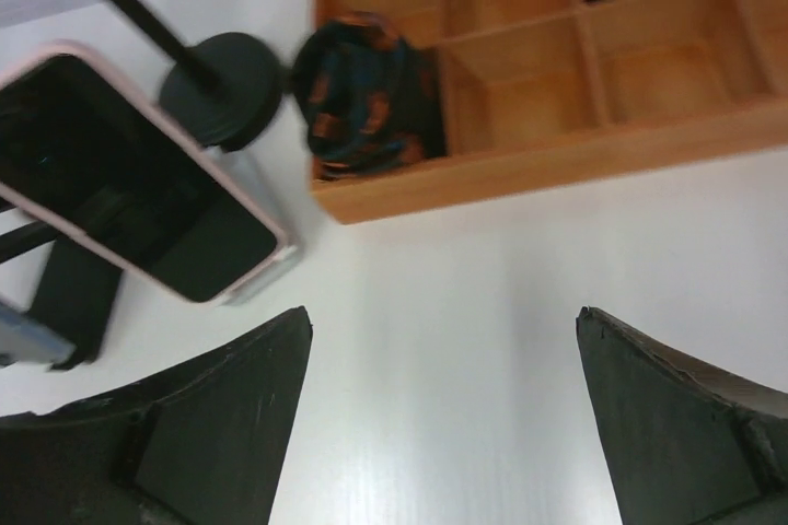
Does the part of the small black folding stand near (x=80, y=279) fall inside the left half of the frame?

Yes

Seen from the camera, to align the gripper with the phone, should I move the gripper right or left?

Left

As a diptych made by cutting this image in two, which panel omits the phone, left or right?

Right

